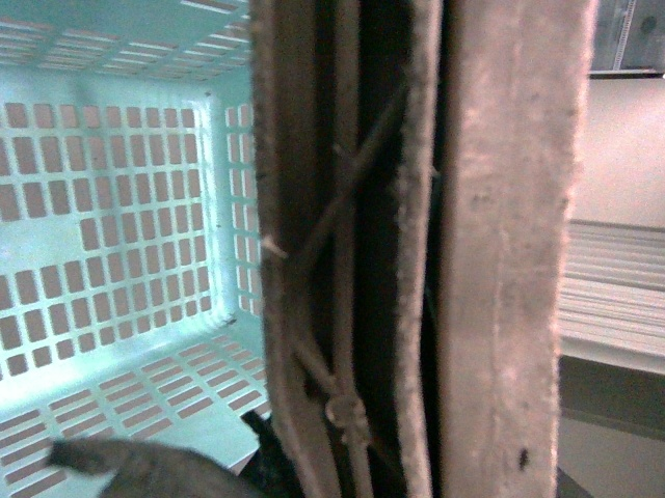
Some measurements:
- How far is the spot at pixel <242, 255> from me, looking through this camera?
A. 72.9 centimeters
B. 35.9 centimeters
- B.
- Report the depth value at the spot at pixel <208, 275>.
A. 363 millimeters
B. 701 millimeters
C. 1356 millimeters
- A.
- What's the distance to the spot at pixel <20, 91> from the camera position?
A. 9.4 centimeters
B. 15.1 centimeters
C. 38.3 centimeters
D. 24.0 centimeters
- D.
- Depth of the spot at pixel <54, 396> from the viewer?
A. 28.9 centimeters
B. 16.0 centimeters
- A.
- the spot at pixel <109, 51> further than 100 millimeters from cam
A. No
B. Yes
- B.
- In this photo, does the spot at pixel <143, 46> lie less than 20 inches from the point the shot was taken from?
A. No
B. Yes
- B.
